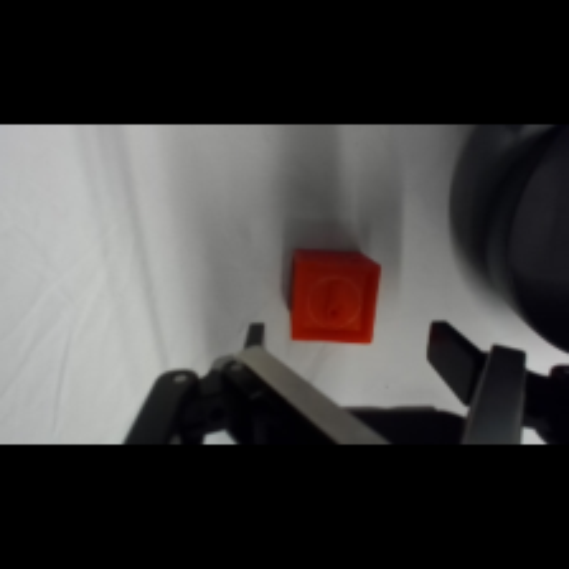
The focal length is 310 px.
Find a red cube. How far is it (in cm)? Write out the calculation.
Location: (334, 298)
Endpoints: (289, 293), (375, 299)
Span in pixels = √((375 − 289)² + (299 − 293)²) = 86 px
Physical span ≈ 5.8 cm
Distance = focal length × physical span / span in pixels = 310 × 5.8 / 86 = 20.9 cm
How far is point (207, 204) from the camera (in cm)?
23.4
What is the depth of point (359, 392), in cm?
27.5
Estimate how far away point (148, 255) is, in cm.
24.3
